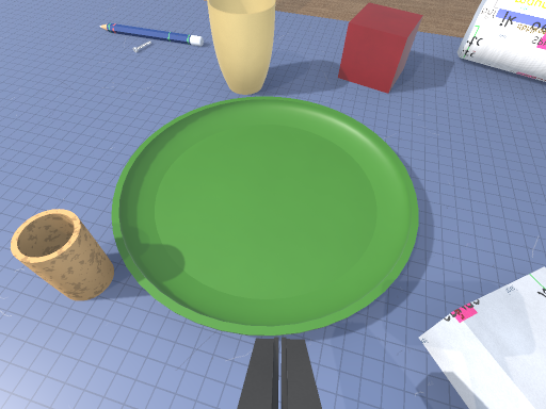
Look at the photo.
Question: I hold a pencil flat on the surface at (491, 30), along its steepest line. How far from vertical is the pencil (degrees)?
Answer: 13

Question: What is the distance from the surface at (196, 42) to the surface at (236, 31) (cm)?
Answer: 13.5

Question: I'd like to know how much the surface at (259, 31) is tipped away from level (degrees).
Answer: 88

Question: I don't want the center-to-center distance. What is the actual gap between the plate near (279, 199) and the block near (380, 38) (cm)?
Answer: 7.9

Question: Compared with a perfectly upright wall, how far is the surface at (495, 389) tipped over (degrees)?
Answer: 0

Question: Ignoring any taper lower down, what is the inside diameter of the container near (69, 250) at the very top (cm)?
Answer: 2.6

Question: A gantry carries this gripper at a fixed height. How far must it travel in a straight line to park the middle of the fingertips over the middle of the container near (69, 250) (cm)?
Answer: 13.2

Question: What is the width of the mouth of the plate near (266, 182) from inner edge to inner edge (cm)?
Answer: 20.4

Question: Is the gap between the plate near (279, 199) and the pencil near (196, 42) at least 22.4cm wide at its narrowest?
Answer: No.

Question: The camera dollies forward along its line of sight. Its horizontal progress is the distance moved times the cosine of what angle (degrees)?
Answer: 52

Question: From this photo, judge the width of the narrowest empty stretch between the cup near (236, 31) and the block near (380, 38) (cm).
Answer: 7.2

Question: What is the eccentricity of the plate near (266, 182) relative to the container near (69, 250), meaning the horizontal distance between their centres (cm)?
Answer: 13.0

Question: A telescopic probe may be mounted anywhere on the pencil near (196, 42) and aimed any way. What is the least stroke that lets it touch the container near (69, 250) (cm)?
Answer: 28.1

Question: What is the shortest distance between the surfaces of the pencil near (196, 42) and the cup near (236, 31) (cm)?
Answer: 7.3

